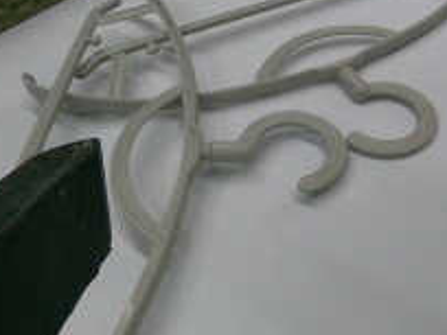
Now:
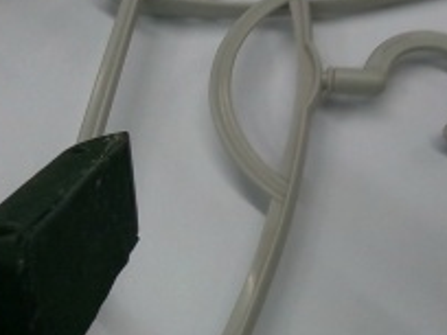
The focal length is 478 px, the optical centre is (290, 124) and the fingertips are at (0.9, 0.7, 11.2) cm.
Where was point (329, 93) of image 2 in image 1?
[209, 162]
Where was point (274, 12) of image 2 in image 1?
[171, 104]
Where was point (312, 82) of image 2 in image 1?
[193, 153]
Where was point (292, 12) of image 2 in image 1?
[183, 101]
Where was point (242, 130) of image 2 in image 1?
[135, 194]
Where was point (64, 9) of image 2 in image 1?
out of view
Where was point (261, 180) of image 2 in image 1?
[147, 231]
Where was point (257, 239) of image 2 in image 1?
[138, 277]
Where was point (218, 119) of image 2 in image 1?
[115, 187]
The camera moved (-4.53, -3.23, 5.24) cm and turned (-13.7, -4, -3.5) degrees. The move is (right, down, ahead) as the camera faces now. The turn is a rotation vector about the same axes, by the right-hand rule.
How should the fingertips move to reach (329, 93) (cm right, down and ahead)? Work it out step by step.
Same point in image 1: (209, 162)
Lens distortion: small
With the camera's turn undone = (209, 162) rotated by (13.7, 4, 3.5) degrees = (244, 43)
Disparity in x = 244 - 329 = -85 px
Pixels from centre = 244 - 290 = -46 px
Depth = (focal length · move right - pixels from centre · move ahead) / disparity = (478 · (-4.53) - (-46) · 5.24) / (-85) = (-2165.34 - (-241.04)) / (-85) = -1924.3 / (-85) = 22.6 cm
Right of the camera = (x - centre x) · depth / focal length = (329 - 290) · 22.6 / 478 = 1.8 cm
Down from the camera = (y - centre y) · depth / focal length = (93 - 124) · 22.6 / 478 = -1.5 cm
Offset = (right, down, depth) - fingertips = (1.8, -1.5, 22.6) - (0.9, 0.7, 11.2) = (0.9, -2.2, 11.4) cm
Between the fingers? no
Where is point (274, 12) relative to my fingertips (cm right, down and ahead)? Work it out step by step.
Same point in image 1: (171, 104)
Lens distortion: small
With the camera's turn undone = (171, 104) rotated by (13.7, 4, 3.5) degrees = (207, -19)
Disparity in x = 207 - 274 = -67 px
Pixels from centre = 207 - 290 = -83 px
Depth = (focal length · move right - pixels from centre · move ahead) / disparity = (478 · (-4.53) - (-83) · 5.24) / (-67) = (-2165.34 - (-434.92)) / (-67) = -1730.42 / (-67) = 25.8 cm
Right of the camera = (x - centre x) · depth / focal length = (274 - 290) · 25.8 / 478 = -0.9 cm
Down from the camera = (y - centre y) · depth / focal length = (12 - 124) · 25.8 / 478 = -6.0 cm
Offset = (right, down, depth) - fingertips = (-0.9, -6.0, 25.8) - (0.9, 0.7, 11.2) = (-1.8, -6.7, 14.6) cm
Between the fingers? no
